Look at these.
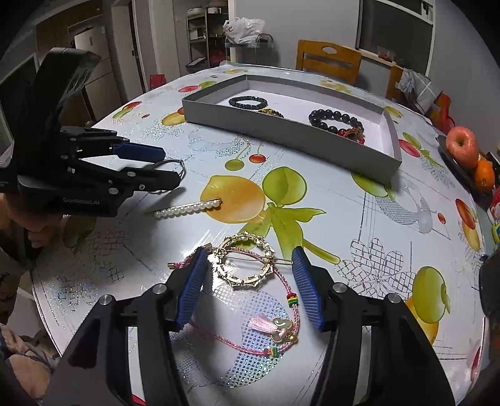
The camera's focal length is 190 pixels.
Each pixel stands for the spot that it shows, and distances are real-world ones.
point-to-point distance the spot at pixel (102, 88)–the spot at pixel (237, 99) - 347.3 cm
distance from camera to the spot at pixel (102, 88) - 208.3 cm
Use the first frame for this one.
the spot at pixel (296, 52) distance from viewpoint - 100.4 cm
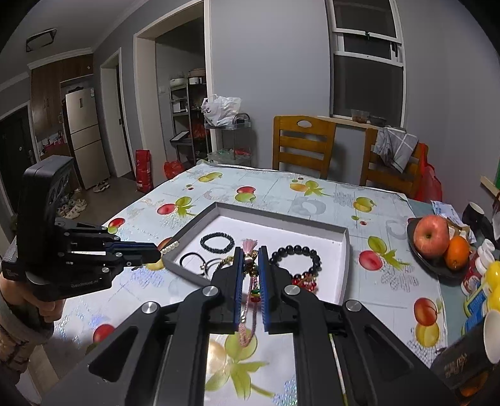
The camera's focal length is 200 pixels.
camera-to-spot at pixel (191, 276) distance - 27.5 cm
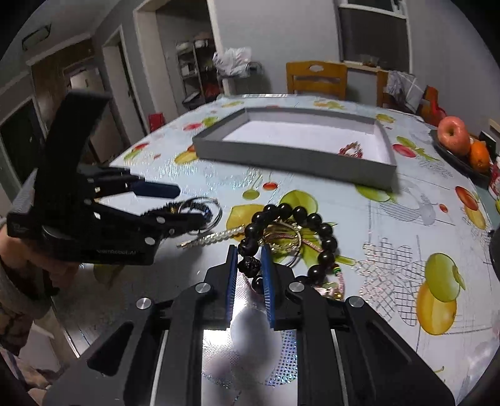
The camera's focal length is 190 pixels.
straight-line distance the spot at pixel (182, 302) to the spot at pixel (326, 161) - 20.5 cm
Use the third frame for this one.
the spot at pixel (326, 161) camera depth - 20.9 cm
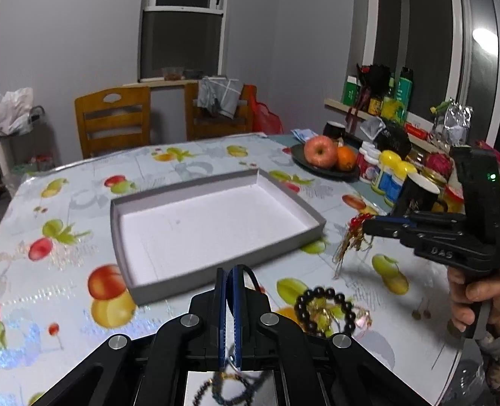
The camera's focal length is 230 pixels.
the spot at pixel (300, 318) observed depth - 22.8 cm
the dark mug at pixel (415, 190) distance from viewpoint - 35.6 cm
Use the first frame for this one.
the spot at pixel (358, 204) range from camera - 15.9 cm
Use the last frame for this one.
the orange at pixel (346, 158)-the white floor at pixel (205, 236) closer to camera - The white floor
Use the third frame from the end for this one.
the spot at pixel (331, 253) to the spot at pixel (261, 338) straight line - 20.2 cm
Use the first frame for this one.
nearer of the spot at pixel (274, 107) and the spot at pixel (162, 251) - The spot at pixel (162, 251)
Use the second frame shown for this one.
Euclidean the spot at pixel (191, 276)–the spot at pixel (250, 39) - 152.3 cm
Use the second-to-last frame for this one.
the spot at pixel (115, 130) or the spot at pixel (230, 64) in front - The spot at pixel (230, 64)
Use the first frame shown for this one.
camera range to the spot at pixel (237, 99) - 30.9 cm
